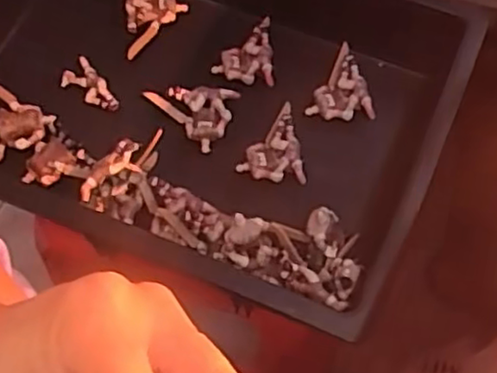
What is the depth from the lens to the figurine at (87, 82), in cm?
63.6
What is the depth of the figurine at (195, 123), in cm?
60.6
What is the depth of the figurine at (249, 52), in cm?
64.2
